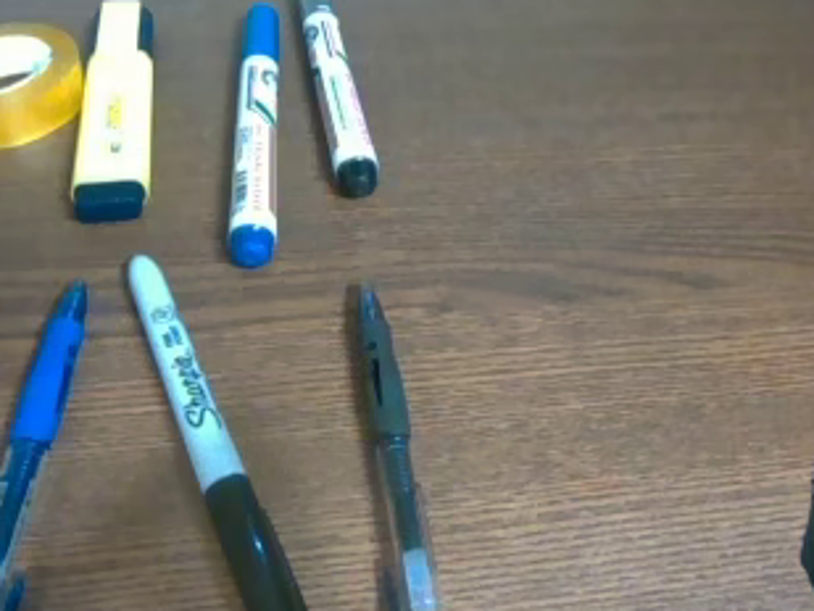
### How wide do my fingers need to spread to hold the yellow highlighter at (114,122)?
1.0in

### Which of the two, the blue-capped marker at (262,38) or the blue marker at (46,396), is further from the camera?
The blue-capped marker

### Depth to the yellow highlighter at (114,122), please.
12.2in

